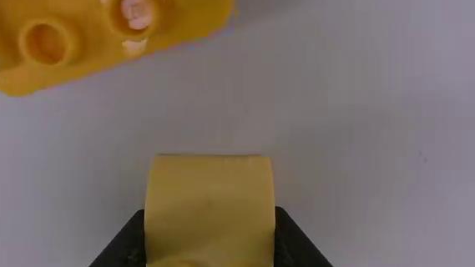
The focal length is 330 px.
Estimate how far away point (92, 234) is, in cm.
10.1
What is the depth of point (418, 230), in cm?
10.0
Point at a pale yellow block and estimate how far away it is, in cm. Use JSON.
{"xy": [210, 204], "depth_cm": 8.0}
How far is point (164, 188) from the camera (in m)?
0.082
